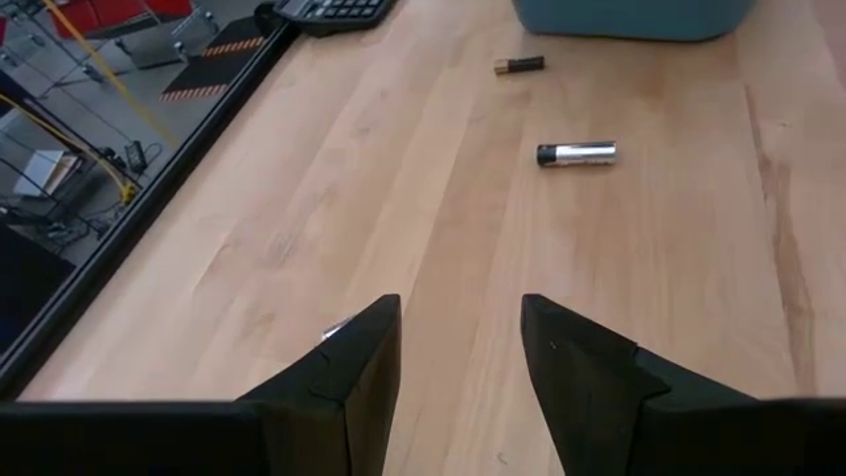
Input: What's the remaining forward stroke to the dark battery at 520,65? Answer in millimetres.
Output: 296 millimetres
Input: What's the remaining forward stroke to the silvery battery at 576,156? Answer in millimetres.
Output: 182 millimetres
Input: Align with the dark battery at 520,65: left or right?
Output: right
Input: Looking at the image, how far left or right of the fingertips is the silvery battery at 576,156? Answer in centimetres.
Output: 8.6 centimetres right
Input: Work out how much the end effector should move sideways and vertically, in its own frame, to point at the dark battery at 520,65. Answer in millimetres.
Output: 68 millimetres right and 73 millimetres up
